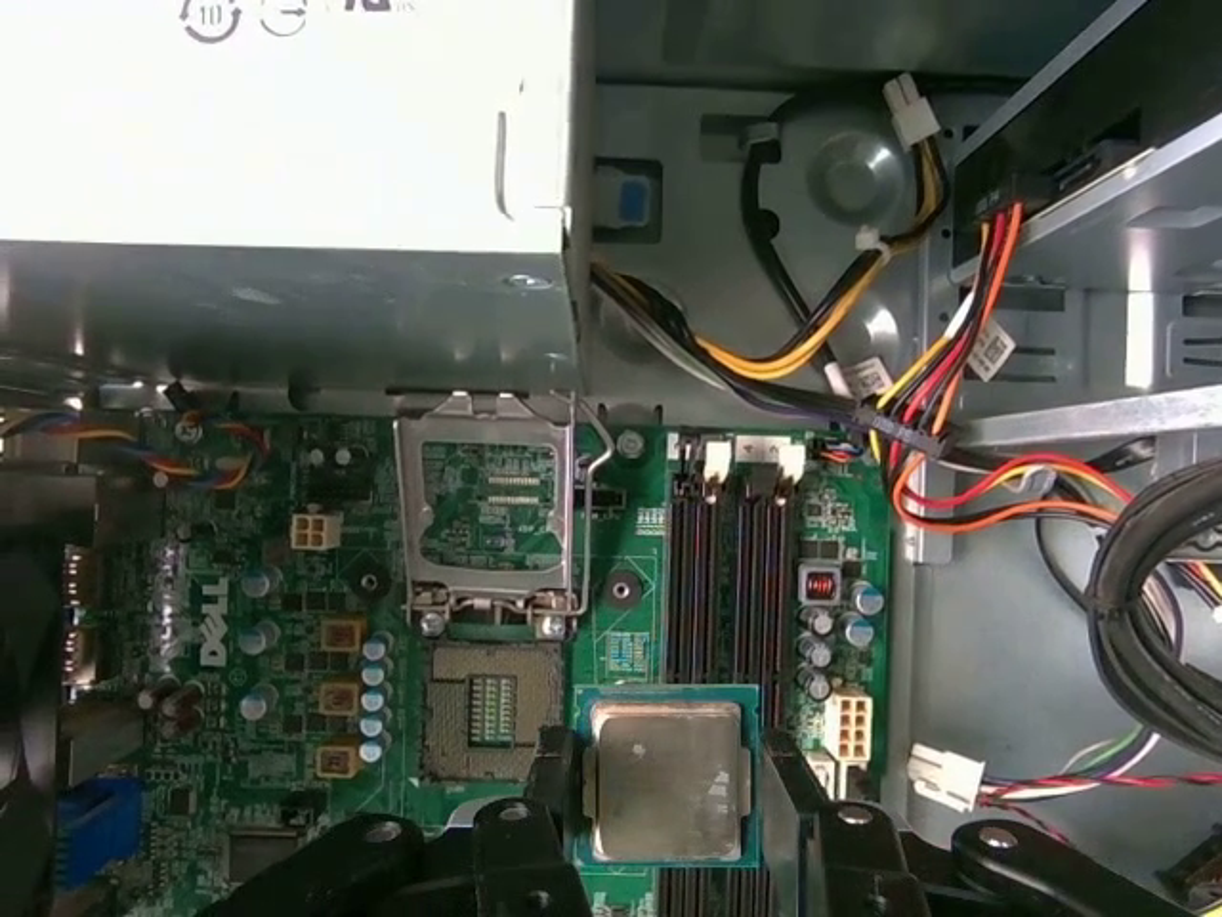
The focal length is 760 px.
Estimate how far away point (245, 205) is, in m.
0.08
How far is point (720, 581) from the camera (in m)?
0.22
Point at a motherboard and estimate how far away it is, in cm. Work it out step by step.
Pixel: (287, 673)
Endpoints: (111, 664), (885, 678)
Size in the image = √((885 - 111)² + (678 - 664)²) = 774 px
Actual size ≈ 23.2 cm
Depth = focal length × actual size / size in the image = 760 × 23.2 / 774 = 22.8 cm
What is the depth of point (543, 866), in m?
0.09
